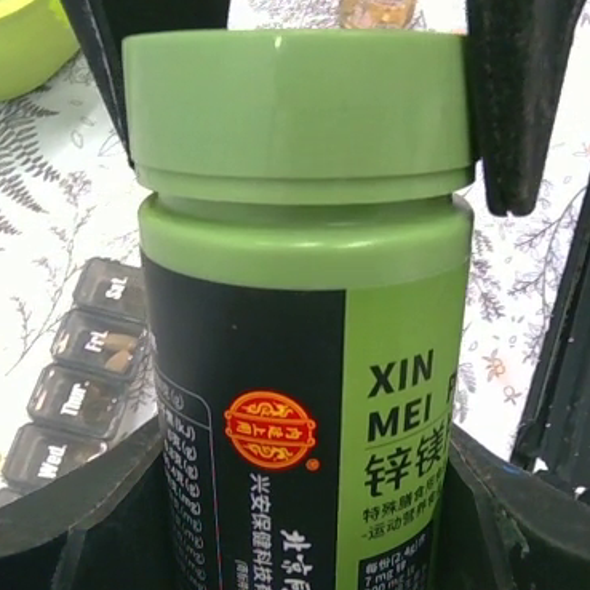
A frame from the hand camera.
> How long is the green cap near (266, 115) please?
Around 1.7 inches.
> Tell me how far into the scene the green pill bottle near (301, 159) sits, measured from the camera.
Around 2.7 inches.
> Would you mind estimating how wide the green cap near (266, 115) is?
Around 0.7 inches.
